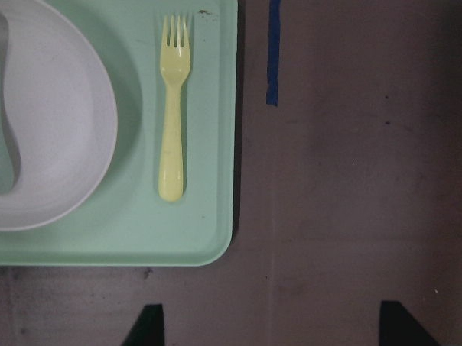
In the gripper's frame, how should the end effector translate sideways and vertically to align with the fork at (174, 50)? left 0.071 meters, up 0.155 meters
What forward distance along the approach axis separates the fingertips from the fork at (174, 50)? ~0.162 meters
